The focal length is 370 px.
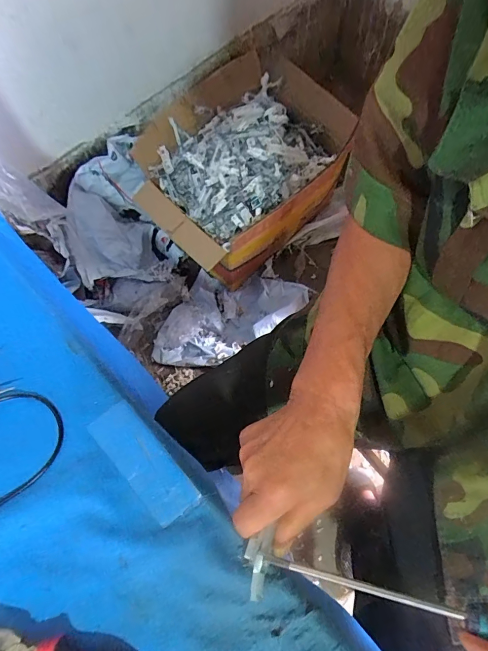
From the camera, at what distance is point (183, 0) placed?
1.079 meters

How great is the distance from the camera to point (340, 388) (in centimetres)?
29.1

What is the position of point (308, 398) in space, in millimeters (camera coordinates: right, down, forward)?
(55, 64, 298)

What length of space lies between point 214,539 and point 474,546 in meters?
0.305

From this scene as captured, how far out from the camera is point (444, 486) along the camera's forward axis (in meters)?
0.370

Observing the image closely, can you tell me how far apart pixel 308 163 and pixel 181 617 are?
98.2 centimetres

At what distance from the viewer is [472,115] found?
23.5cm

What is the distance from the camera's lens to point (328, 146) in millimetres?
1006

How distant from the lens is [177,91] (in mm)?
994

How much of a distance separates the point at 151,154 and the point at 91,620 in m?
0.928

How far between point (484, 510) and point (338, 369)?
0.866ft

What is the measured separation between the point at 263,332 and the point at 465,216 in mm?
727

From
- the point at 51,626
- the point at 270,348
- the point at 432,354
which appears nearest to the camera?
the point at 51,626

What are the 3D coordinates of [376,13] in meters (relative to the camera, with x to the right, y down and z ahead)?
(0.367, -0.821, 1.132)

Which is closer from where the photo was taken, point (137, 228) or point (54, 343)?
point (54, 343)

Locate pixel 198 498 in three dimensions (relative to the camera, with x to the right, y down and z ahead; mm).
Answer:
(-38, 149, 295)

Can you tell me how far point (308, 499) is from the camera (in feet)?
0.875

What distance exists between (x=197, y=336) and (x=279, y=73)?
68.4cm

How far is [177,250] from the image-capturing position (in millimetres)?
1017

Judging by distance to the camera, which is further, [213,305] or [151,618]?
[213,305]

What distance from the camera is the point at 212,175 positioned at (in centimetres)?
92.6

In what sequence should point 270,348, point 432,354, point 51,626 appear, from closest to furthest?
point 51,626, point 432,354, point 270,348
